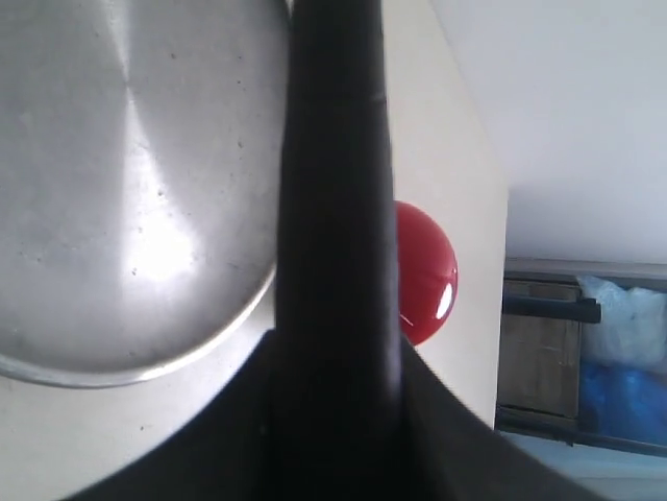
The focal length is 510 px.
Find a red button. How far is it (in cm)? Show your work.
Pixel: (427, 260)
Endpoints: (426, 214), (430, 336)
Size in pixels = sqrt((430 - 426)**2 + (336 - 214)**2) = 122 px
Actual size ~ 7.1 cm
Distance from the camera = focal length * actual size / size in pixels = 510 * 7.1 / 122 = 29.7 cm
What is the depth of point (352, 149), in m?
0.077
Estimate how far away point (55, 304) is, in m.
0.159
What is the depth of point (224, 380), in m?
0.233
